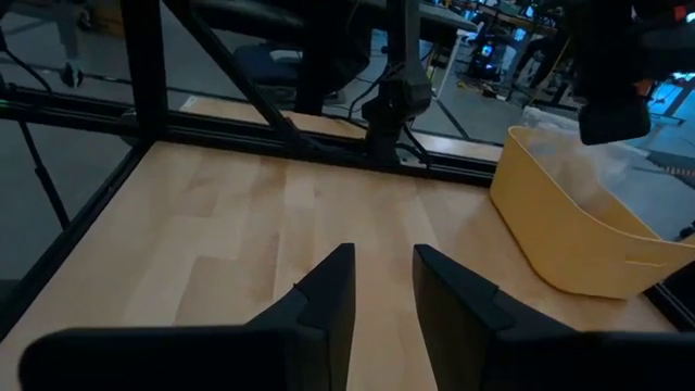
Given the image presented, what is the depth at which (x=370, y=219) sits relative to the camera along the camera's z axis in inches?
19.53

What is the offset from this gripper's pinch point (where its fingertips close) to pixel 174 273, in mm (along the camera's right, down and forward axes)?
(-191, 59, 247)

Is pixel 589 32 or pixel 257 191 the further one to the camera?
pixel 257 191

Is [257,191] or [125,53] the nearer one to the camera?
[257,191]

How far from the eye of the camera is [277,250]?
0.413 meters

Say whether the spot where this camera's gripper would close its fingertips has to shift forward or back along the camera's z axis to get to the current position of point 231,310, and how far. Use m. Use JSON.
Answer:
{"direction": "forward", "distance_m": 0.229}

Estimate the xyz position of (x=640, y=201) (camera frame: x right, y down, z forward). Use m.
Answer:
(2.228, 0.033, 2.673)

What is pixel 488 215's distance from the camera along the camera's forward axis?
570mm

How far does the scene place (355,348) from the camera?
1.094ft

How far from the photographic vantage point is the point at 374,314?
1.214 feet

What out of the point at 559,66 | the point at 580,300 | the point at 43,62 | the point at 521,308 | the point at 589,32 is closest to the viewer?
the point at 521,308

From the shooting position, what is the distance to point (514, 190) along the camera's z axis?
1.759 ft

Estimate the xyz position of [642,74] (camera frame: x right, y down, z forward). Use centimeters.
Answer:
(29.3, -12.4, 34.9)

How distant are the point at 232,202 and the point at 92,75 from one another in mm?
2589

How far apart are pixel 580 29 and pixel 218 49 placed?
438 millimetres

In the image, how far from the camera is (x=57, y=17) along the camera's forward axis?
210.4cm

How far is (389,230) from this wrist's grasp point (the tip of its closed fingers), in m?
0.381

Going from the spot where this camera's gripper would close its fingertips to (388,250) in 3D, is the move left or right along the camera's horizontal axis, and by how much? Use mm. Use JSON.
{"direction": "right", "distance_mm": 38}

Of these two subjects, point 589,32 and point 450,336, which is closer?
point 450,336

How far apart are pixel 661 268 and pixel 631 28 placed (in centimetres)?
28.2

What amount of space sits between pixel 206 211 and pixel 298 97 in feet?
2.159

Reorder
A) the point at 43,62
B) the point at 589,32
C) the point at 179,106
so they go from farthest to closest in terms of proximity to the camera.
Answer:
the point at 43,62
the point at 179,106
the point at 589,32

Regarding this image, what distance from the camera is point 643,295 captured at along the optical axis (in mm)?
486

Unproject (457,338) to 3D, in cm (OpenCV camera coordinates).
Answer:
(2.2, 2.9, 7.1)

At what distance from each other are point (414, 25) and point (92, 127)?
0.502 m

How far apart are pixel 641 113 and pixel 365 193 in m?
0.345

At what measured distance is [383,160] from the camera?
0.600m
